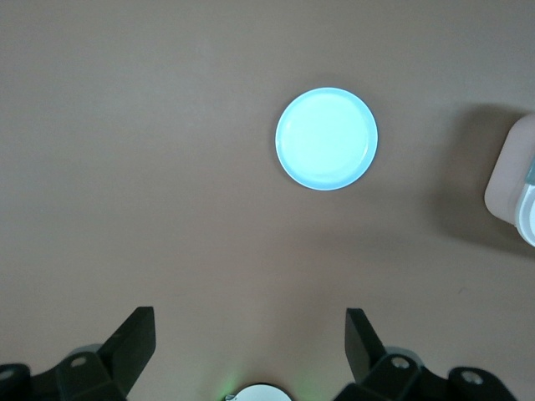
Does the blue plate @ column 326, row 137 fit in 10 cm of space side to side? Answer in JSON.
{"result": false}
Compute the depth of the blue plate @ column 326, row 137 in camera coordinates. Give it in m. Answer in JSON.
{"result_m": 0.605}
